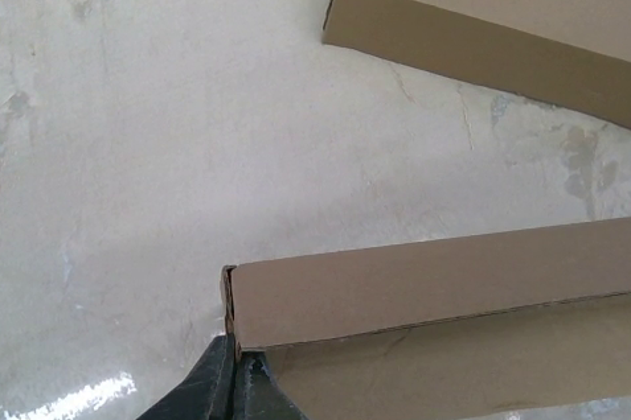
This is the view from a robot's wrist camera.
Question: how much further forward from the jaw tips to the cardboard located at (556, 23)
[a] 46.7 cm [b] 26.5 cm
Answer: [b]

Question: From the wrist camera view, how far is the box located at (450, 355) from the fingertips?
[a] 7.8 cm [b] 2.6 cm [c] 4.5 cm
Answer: [a]

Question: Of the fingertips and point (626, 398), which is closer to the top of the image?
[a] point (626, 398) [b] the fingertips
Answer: [b]

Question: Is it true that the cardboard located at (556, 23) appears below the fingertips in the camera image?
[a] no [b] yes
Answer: [a]

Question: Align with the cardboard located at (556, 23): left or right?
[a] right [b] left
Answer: [a]

